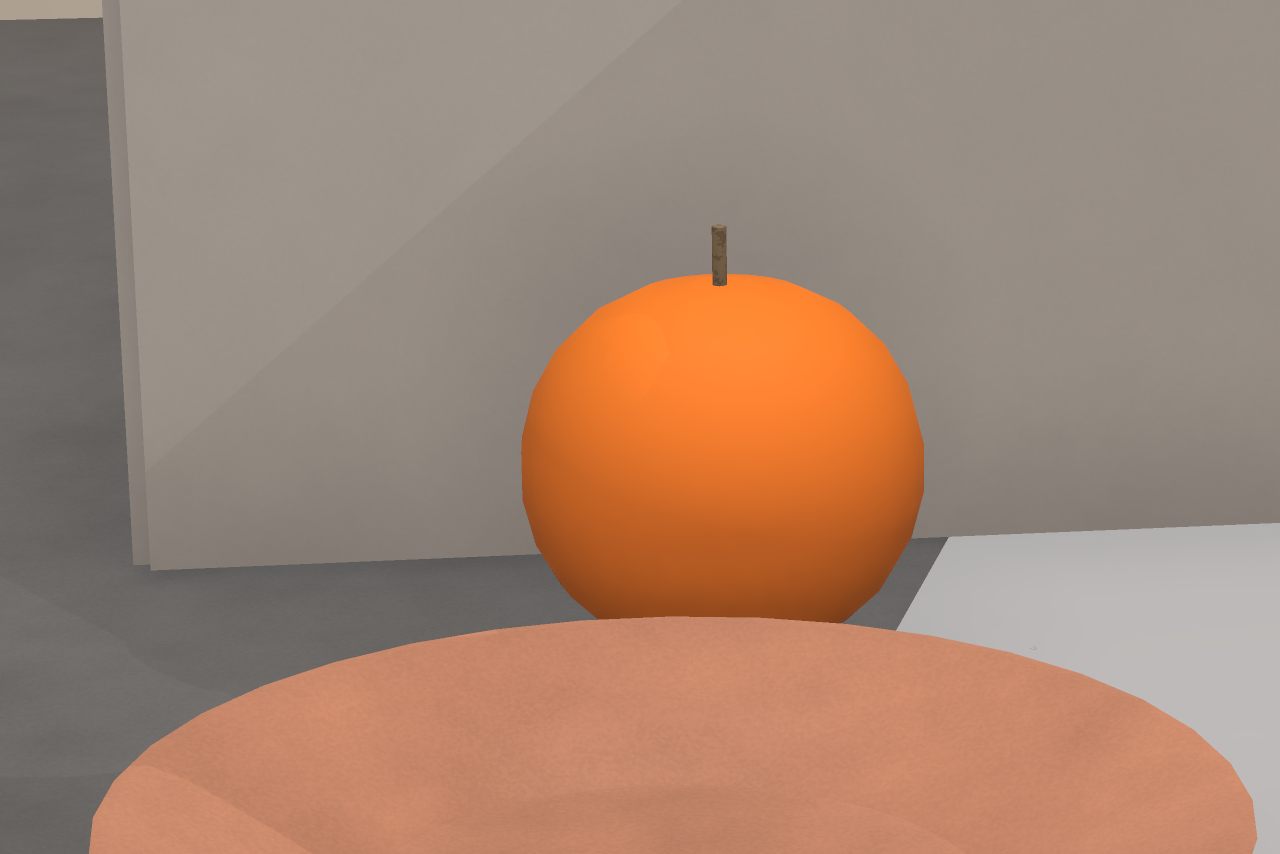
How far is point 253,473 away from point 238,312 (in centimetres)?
3.1

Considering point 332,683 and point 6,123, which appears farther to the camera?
point 6,123

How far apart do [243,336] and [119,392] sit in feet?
0.449

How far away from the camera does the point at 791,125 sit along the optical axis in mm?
764

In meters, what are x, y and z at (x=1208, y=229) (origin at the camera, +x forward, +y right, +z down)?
(0.776, 0.105, -0.036)

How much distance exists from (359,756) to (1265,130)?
22.3 centimetres

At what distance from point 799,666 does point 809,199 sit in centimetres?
12.1

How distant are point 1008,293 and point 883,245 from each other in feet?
0.083

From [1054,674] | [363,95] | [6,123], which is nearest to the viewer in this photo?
[1054,674]

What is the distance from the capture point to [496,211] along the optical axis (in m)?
0.764

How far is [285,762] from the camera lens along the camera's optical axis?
64.6cm

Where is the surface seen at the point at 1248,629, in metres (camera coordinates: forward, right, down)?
(0.737, 0.106, 0.035)

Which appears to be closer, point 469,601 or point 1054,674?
point 1054,674

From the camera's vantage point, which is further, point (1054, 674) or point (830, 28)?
point (830, 28)

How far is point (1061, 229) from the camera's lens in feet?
2.538

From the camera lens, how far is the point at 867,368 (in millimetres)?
708

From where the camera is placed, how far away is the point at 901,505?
71.1 cm

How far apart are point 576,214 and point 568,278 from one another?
12mm

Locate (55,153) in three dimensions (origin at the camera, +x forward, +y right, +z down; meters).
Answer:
(1.117, -0.155, -0.072)

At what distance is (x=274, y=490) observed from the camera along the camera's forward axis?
0.776 meters

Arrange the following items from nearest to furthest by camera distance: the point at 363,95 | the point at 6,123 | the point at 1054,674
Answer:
the point at 1054,674 < the point at 363,95 < the point at 6,123

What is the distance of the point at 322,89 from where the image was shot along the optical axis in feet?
2.477

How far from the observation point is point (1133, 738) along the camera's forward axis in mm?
639
